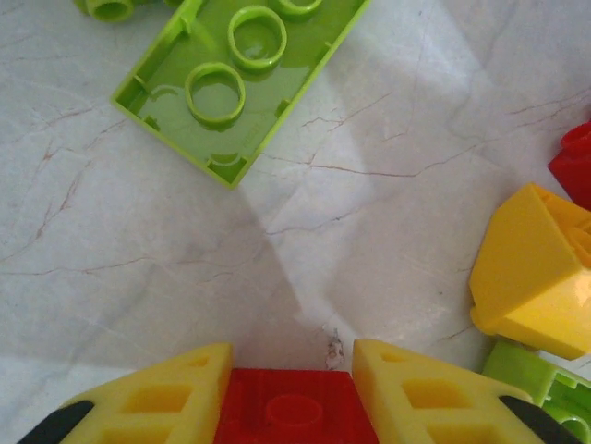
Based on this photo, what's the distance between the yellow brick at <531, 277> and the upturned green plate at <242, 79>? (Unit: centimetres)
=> about 8.2 centimetres
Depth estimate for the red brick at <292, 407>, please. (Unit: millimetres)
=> about 79 millimetres
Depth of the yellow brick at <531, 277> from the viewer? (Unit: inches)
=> about 3.4 inches
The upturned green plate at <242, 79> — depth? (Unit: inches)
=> about 3.3 inches
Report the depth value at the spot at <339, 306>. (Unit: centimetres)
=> about 10.1 centimetres
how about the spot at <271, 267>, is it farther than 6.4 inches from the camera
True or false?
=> false
